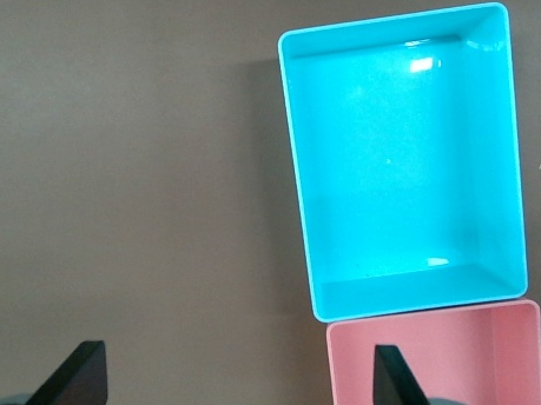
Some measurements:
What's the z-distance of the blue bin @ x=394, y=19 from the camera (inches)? About 18.3 in
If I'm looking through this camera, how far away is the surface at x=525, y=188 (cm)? About 58.4 cm
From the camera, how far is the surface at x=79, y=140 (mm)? About 590 mm
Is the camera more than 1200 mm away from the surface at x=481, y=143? No
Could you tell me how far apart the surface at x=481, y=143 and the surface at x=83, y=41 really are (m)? About 0.511 m
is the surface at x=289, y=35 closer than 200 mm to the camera No
